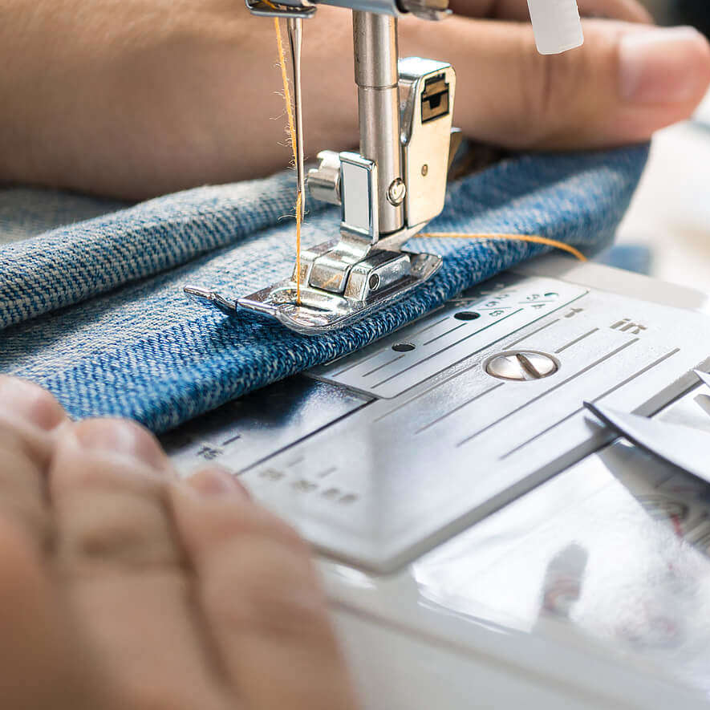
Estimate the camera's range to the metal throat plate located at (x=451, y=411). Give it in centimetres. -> Somewhere near 23.5 cm.
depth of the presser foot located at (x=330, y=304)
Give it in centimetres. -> Maybe 24.8 cm.
